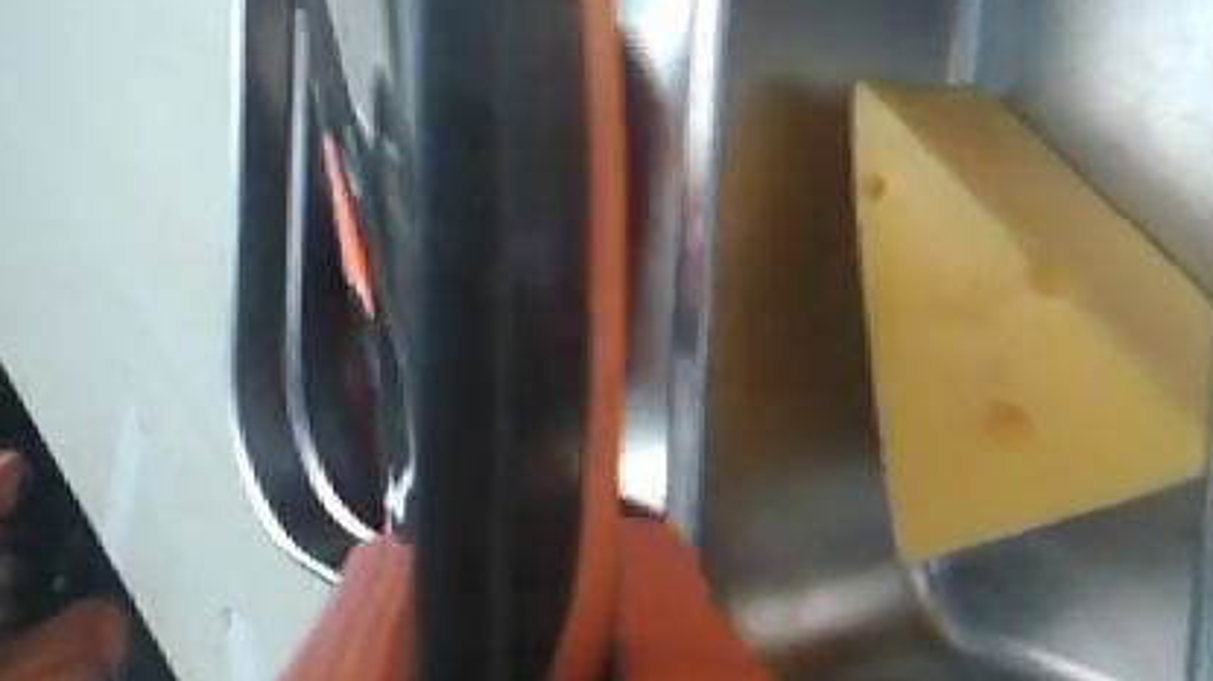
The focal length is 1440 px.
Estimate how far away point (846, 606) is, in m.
0.242
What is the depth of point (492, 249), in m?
0.076
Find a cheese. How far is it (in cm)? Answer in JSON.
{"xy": [1044, 349], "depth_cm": 19.7}
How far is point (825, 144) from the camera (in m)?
0.222
